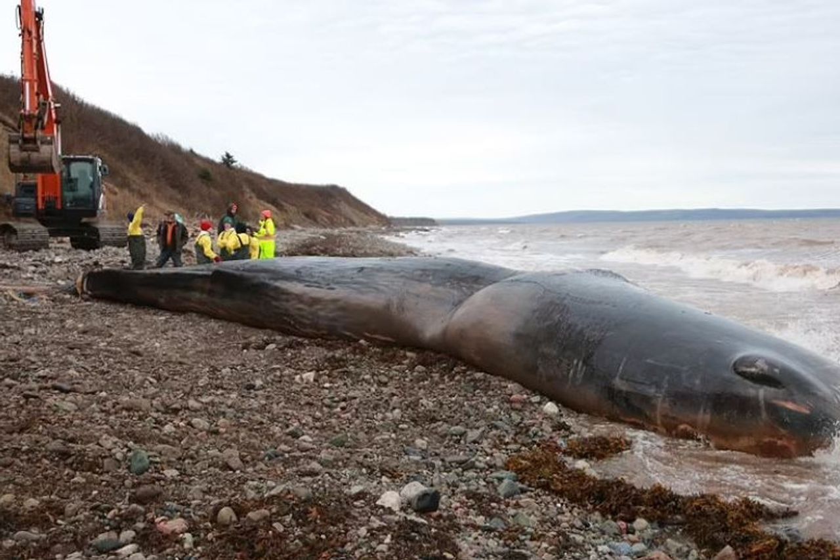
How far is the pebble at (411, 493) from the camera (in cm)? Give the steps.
Edge pixels: (402, 501), (423, 484)
True span ≈ 11.9 cm
Span in the image = √((423 - 402)² + (501 - 484)²) = 27 px
Focal length ≈ 750 px
Depth = focal length × true span / span in the image = 750 × 11.9 / 27 = 330.6 cm
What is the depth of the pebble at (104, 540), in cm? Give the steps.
Edge pixels: (90, 546), (119, 537)
True span ≈ 11.0 cm
Span in the image = √((119 - 90)² + (546 - 537)²) = 30 px
Depth = focal length × true span / span in the image = 750 × 11.0 / 30 = 275.0 cm
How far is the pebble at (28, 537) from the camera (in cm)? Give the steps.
Edge pixels: (12, 536), (43, 536)
True span ≈ 11.3 cm
Span in the image = 43 - 12 = 31 px
Depth = focal length × true span / span in the image = 750 × 11.3 / 31 = 273.4 cm
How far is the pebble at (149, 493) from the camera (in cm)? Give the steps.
Edge pixels: (133, 493), (162, 493)
True span ≈ 11.9 cm
Span in the image = 162 - 133 = 29 px
Depth = focal length × true span / span in the image = 750 × 11.9 / 29 = 307.8 cm
